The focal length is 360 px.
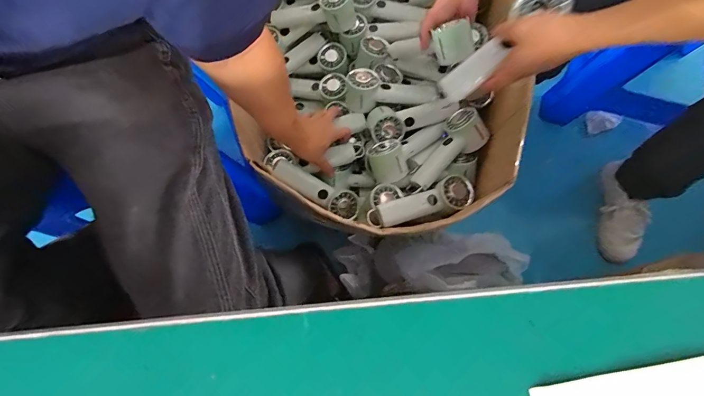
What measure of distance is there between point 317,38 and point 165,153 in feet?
1.781

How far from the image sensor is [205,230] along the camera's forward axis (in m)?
0.390

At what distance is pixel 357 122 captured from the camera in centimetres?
71.5

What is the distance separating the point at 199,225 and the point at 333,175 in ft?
1.177

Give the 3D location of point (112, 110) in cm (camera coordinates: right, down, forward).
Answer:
(-22.5, -8.2, 34.0)

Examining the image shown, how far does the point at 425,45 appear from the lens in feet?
2.137

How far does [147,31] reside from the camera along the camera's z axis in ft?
1.252

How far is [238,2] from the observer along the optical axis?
0.292 metres

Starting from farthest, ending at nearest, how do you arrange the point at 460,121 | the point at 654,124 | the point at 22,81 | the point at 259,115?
the point at 654,124
the point at 460,121
the point at 259,115
the point at 22,81

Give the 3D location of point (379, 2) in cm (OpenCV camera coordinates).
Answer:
(5.9, -42.4, 78.3)

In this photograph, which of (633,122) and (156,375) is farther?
(633,122)

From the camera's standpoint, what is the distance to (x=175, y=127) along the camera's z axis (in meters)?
0.359

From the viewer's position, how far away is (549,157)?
1009mm

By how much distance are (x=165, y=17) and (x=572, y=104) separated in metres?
1.089

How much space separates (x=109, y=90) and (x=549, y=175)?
1025 millimetres

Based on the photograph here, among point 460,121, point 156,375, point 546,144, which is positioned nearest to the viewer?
point 156,375

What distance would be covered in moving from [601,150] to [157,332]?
3.473 feet

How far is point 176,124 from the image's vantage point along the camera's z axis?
0.359 meters

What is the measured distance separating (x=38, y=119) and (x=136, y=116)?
3.51 inches

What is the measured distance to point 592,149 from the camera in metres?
0.955

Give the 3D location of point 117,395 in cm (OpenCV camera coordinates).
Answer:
(-23.8, 20.0, 36.7)

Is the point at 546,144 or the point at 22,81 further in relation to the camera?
the point at 546,144

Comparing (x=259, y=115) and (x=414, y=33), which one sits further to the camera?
(x=414, y=33)
